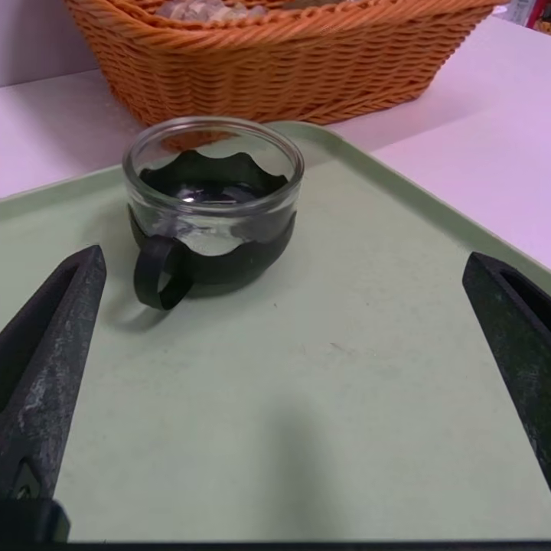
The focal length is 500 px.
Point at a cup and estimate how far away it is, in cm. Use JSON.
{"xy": [214, 206], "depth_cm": 18.9}
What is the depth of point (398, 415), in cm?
18.7
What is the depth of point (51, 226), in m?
0.251
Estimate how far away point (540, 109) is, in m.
0.401
